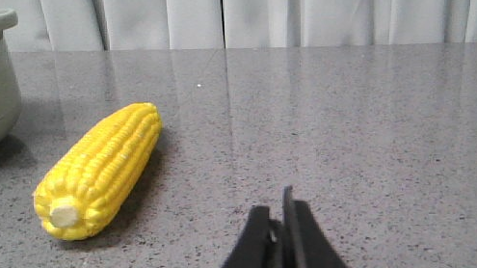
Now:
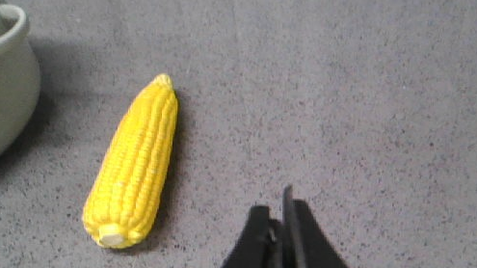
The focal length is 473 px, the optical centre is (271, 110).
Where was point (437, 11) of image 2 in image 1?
[430, 76]
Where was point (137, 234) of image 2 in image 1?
[95, 213]
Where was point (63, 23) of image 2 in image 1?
[55, 89]
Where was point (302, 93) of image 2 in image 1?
[295, 127]
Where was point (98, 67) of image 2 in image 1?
[84, 115]
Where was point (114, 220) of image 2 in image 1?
[70, 189]
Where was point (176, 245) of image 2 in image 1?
[142, 242]
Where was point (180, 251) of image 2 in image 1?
[146, 246]
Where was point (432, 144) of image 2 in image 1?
[438, 160]
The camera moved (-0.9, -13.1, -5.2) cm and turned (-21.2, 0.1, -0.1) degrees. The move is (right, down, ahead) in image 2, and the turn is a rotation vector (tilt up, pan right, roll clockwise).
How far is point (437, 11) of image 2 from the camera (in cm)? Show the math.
In image 1: (430, 76)
Lens distortion: small
Corrected for the turn = (430, 76) rotated by (21.2, -0.1, 0.1) degrees = (446, -113)
Shift in y = -113 - 11 = -124 px
Pixels from centre = -113 - 110 = -223 px
Depth = (focal length * move down - pixels from centre * move ahead) / shift = (473 * (-13.1) - (-223) * (-5.2)) / (-124) = (-6196.3 - 1159.6) / (-124) = -7355.9 / (-124) = 59.3 cm
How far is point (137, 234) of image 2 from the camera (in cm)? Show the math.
In image 1: (95, 213)
Lens distortion: small
Corrected for the turn = (95, 213) rotated by (21.2, -0.1, 0.1) degrees = (96, 36)
Shift in y = 36 - 234 = -198 px
Pixels from centre = 36 - 110 = -74 px
Depth = (focal length * move down - pixels from centre * move ahead) / shift = (473 * (-13.1) - (-74) * (-5.2)) / (-198) = (-6196.3 - 384.8) / (-198) = -6581.1 / (-198) = 33.2 cm
